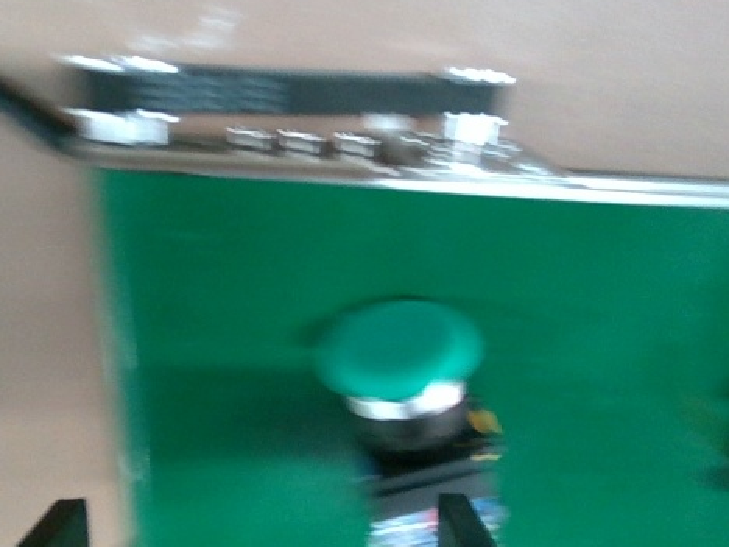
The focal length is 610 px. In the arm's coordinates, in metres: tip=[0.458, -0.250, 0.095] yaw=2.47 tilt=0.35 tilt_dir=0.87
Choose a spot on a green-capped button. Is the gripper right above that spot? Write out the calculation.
Green-capped button: at (387, 349)
Going straight down, the gripper lands at: (272, 430)
Gap right in the picture ≈ 0.036 m
Gap up in the picture ≈ 0.031 m
Picture right, in the arm's axes = (cos(yaw), sin(yaw)) = (cos(2.47), sin(2.47)) = (-0.783, 0.622)
Picture up, in the arm's axes = (-sin(yaw), cos(yaw)) = (-0.622, -0.783)
Move = gap right × picture right + gap up × picture up = 0.036 × (-0.783, 0.622) + 0.031 × (-0.622, -0.783) = (-0.047, -0.002) m
New position = tip + move = (0.458, -0.250) + (-0.047, -0.002) = (0.411, -0.252) m
Distance to move = √((-0.047)² + (-0.002)²) = 0.047 m
Lined up (within 0.02 m)? 0.047 ≥ 0.02, so no
